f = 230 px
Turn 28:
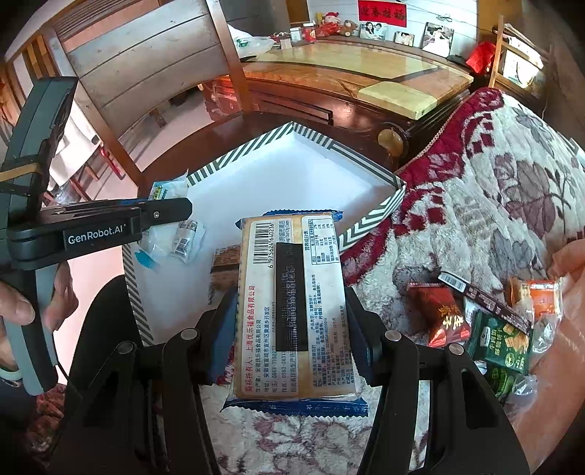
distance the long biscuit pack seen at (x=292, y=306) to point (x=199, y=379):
5.5 cm
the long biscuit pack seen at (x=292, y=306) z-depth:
10.4 cm
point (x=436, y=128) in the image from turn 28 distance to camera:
51.0 cm
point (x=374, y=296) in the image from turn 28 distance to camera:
20.3 cm
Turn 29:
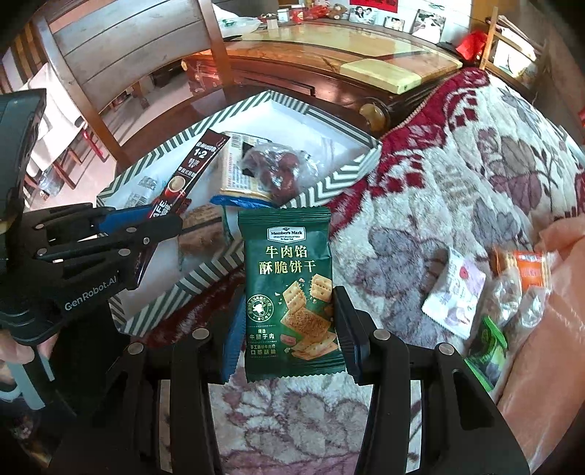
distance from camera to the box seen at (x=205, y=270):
16.9 cm
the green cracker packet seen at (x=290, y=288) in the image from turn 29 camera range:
11.2 cm
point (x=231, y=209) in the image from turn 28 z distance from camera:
29.2 cm
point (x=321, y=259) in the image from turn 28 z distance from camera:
11.8 cm
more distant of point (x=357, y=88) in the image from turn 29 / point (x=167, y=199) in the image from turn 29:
Point (x=357, y=88) in the image from turn 29
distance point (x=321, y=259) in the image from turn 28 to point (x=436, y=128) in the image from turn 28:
67.0 cm
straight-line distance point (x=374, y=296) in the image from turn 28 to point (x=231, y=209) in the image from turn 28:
20.6 cm
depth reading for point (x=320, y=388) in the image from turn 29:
15.4 cm
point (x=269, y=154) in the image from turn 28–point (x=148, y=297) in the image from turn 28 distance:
27.5 cm
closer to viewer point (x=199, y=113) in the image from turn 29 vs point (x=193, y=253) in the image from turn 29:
Point (x=193, y=253) in the image from turn 29
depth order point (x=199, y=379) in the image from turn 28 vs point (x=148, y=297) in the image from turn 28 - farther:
Point (x=148, y=297) in the image from turn 28
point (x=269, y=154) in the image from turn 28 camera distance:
34.6 cm
